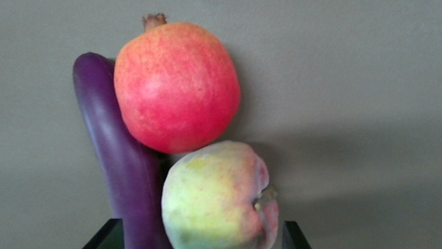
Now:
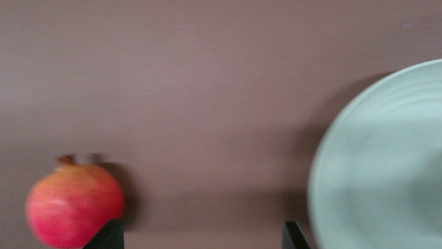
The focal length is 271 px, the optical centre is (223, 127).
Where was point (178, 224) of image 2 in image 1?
[323, 122]
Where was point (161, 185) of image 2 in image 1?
[295, 67]
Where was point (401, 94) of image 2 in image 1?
out of view
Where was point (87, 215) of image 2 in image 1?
[226, 81]
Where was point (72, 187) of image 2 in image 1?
[202, 35]
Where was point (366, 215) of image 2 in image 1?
out of view
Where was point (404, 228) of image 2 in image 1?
out of view
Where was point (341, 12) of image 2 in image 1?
out of view
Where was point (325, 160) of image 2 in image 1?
out of view
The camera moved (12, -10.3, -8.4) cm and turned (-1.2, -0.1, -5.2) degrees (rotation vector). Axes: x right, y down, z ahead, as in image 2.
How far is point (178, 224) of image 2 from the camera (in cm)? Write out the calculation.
Match in image 1: (323, 122)
Lens distortion: small
With the camera's turn undone = (323, 122) rotated by (1.2, 0.1, 5.2) degrees = (324, 125)
Shift in x = 324 − 178 = 146 px
Pixels from centre = 324 − 223 = 101 px
Depth = (focal length × move right − pixels from centre × move ahead) / shift = (271 × 12 − 101 × (-8.4)) / 146 = (3252 − (-848.4)) / 146 = 4100.4 / 146 = 28.1 cm
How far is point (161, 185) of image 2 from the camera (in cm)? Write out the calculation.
Match in image 1: (295, 67)
Lens distortion: small
With the camera's turn undone = (295, 67) rotated by (1.2, 0.1, 5.2) degrees = (301, 68)
Shift in x = 301 − 161 = 140 px
Pixels from centre = 301 − 223 = 78 px
Depth = (focal length × move right − pixels from centre × move ahead) / shift = (271 × 12 − 78 × (-8.4)) / 140 = (3252 − (-655.2)) / 140 = 3907.2 / 140 = 27.9 cm
